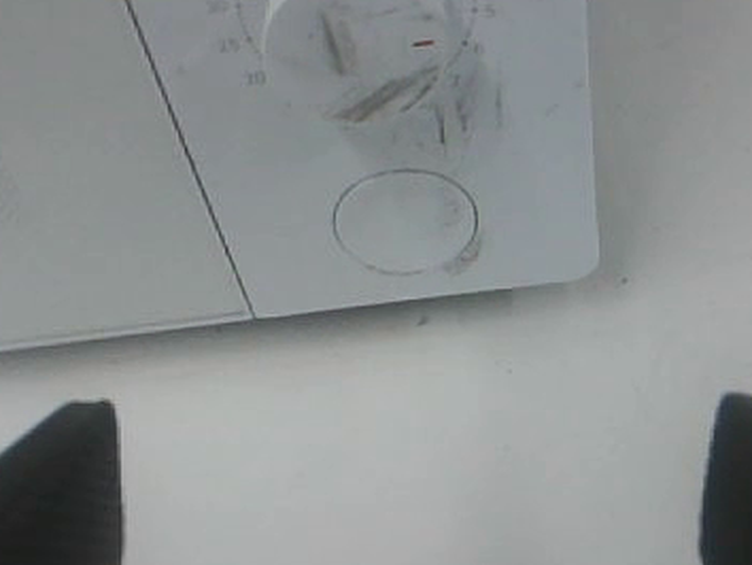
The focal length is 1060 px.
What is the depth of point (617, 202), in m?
0.322
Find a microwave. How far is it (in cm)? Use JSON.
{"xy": [134, 28], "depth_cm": 22.3}
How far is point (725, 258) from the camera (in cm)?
29.9
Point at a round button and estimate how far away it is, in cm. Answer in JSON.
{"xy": [406, 224], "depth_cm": 26.1}
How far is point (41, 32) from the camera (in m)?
0.224
